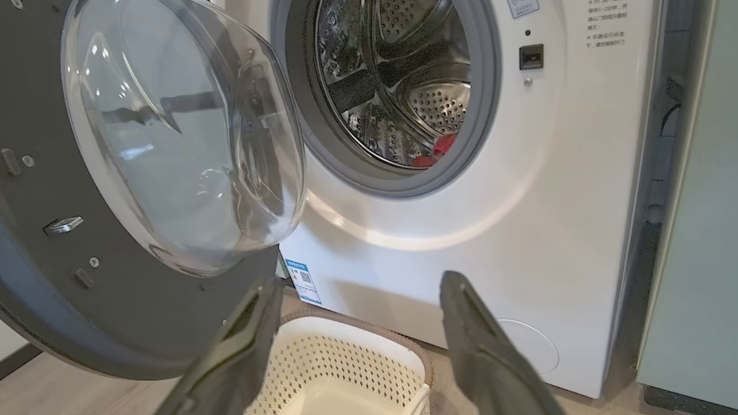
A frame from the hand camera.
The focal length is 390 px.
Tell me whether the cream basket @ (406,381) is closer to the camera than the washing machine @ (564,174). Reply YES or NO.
NO.
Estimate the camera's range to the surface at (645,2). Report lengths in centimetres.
31
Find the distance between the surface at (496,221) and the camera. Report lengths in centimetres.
49
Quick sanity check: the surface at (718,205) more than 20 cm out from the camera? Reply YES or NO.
YES.
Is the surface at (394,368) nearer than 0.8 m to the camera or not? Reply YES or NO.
YES.
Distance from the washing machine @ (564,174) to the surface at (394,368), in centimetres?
37
